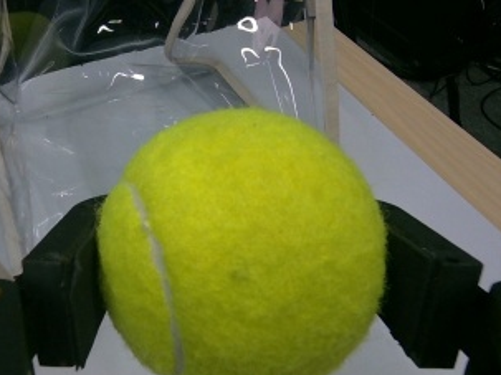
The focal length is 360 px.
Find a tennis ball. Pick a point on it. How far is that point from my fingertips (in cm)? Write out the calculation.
Where the fingertips would meet: at (231, 218), depth ≈ 11.2 cm
Tennis ball: at (243, 232), depth ≈ 6.1 cm
Forward = object depth - fingertip depth = 6.1 - 11.2 = -5.1 cm
Right of the fingertips ≈ -0.2 cm
Down from the fingertips ≈ -0.1 cm
Total distance = √(forward² + right² + down²) = √((-5.1)² + (-0.2)² + (-0.1)²) = 5.1 cm
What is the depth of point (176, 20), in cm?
34.0
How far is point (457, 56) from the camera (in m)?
1.343
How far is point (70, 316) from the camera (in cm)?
6.7
